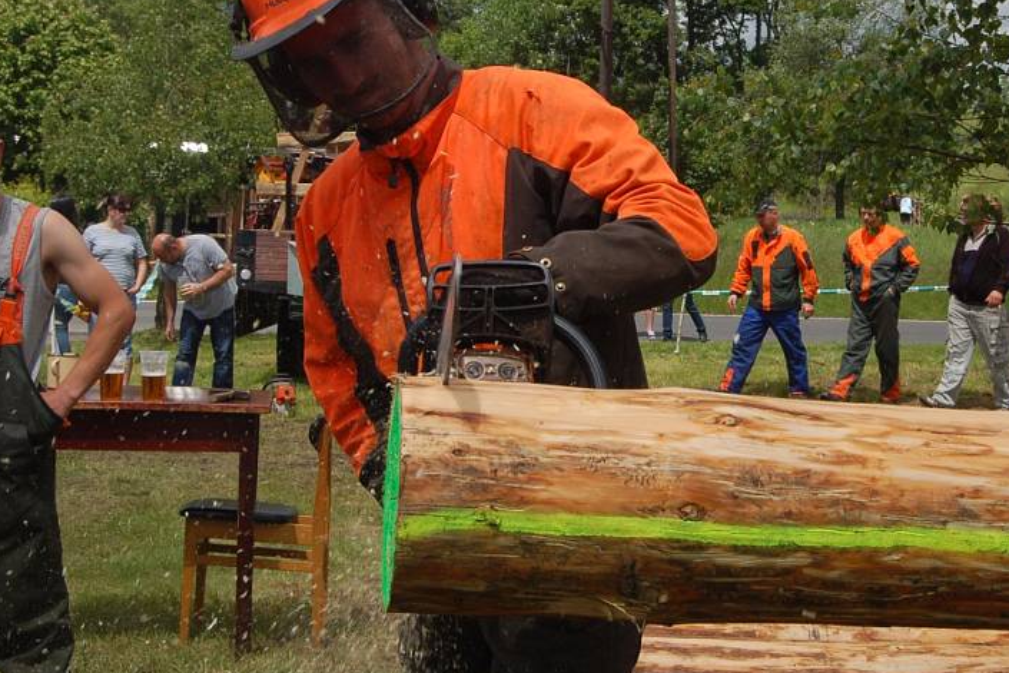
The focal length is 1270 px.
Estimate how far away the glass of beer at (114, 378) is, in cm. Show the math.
Edge pixels: (121, 349), (107, 401)
True size ≈ 22.0 cm
Size in the image = √((121 − 107)² + (401 − 349)²) = 54 px
Depth = focal length × true size ÷ size in the image = 1270 × 22.0 ÷ 54 = 517.4 cm
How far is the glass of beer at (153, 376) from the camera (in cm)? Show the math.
Edge pixels: (153, 350), (153, 401)
True size ≈ 21.0 cm
Size in the image = 401 − 350 = 51 px
Depth = focal length × true size ÷ size in the image = 1270 × 21.0 ÷ 51 = 522.9 cm
